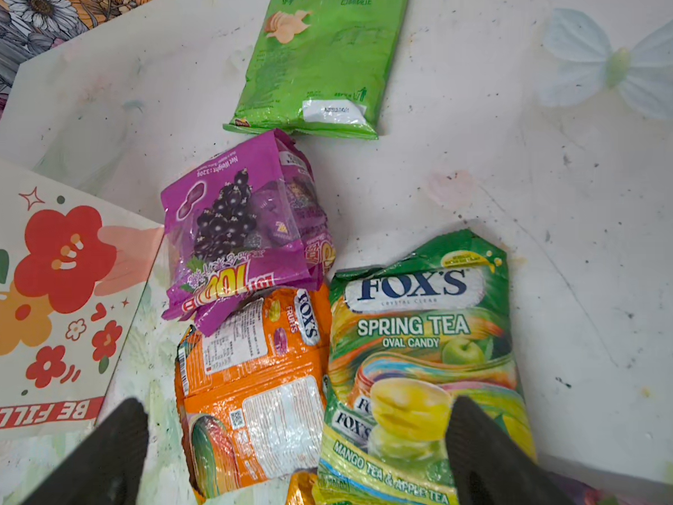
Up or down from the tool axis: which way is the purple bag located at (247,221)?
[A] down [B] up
A
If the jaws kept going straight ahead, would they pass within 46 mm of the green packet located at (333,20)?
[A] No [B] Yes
A
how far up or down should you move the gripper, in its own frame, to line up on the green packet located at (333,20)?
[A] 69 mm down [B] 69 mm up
B
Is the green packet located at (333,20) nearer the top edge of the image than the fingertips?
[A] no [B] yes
B
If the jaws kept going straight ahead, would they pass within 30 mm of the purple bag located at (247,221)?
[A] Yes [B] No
B
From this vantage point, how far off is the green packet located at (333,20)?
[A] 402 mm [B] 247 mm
A
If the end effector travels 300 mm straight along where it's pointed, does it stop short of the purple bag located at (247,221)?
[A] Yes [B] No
B
